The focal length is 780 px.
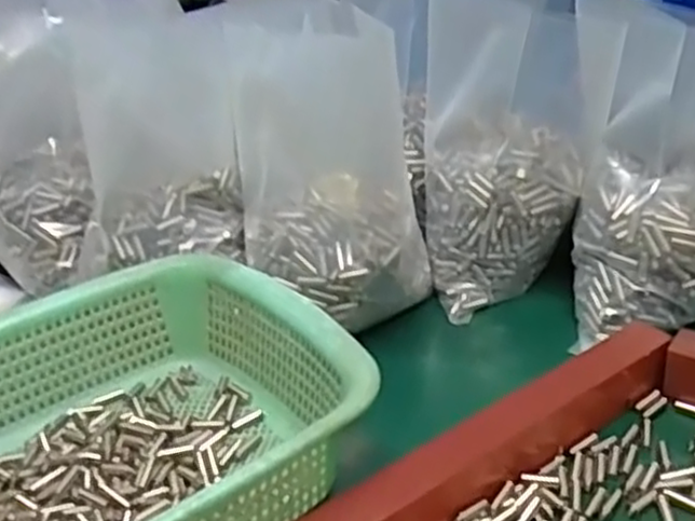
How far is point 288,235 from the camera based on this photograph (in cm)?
51.2

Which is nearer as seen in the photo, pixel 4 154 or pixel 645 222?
pixel 645 222

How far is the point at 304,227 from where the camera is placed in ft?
1.70

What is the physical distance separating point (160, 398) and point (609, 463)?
0.881 feet

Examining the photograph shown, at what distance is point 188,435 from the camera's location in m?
0.45

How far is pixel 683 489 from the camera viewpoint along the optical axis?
39.9 centimetres

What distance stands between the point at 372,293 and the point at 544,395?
13.9cm

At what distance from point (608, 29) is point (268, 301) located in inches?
10.32

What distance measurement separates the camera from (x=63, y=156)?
62.7 centimetres

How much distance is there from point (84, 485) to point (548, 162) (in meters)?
0.36

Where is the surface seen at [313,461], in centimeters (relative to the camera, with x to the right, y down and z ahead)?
(-1.6, 9.7, 38.1)

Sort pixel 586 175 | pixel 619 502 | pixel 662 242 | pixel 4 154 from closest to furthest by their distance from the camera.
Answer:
1. pixel 619 502
2. pixel 662 242
3. pixel 586 175
4. pixel 4 154

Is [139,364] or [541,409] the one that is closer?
[541,409]

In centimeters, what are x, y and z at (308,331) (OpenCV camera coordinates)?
(-2.2, 3.9, 43.6)

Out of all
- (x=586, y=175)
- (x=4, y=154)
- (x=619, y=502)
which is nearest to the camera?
(x=619, y=502)

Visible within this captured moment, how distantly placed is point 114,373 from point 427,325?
22.5 cm

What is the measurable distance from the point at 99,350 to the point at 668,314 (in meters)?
0.36

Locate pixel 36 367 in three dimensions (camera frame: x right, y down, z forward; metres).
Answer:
(-0.188, 0.065, 0.479)

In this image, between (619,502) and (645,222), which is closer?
(619,502)

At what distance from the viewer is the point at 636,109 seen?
0.48m

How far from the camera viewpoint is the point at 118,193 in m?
0.55

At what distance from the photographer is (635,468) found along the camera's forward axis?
416 mm

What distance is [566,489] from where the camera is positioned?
15.97 inches
